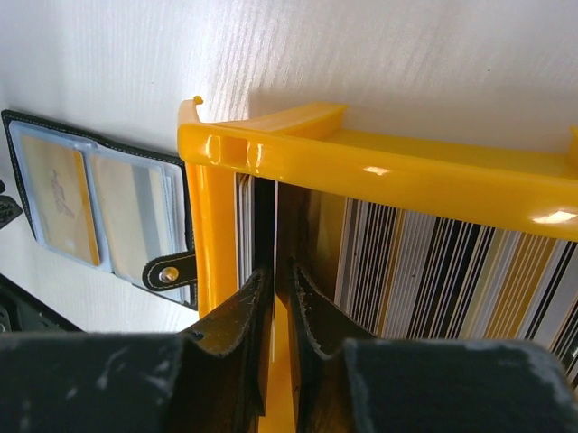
From this vantage point, how far off is the spot at column 129, row 199? Give it in cm. Answer: 20.8 centimetres
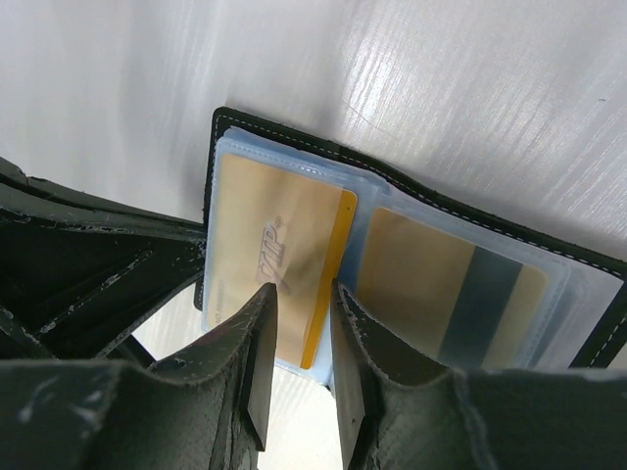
From this vantage point, how far off is the spot at column 149, row 444? Give it in cm. Answer: 3.5 centimetres
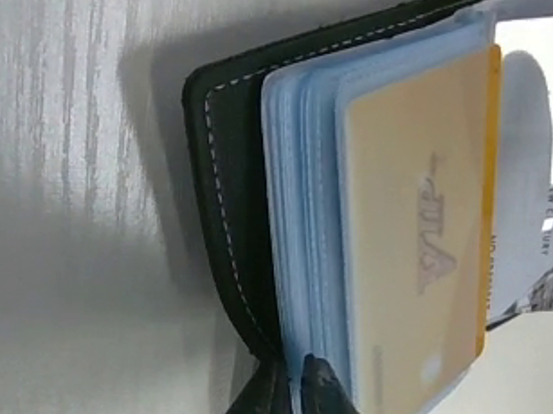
From this vantage point, how far off is the spot at column 54, row 254? Give it in cm. Answer: 12.4 centimetres
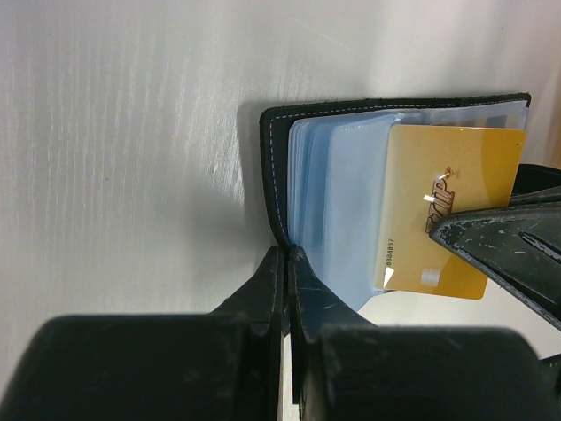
From this vantage point, how far off is the spot at column 505, row 286? Give it in cm. Answer: 15.4 centimetres
